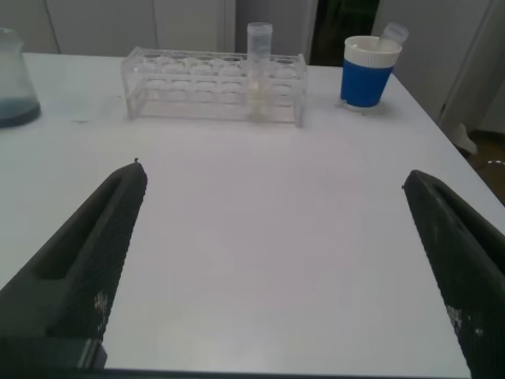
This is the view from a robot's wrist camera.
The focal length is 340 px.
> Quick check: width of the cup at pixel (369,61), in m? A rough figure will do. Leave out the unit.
0.06
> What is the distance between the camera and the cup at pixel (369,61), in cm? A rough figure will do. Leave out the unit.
46
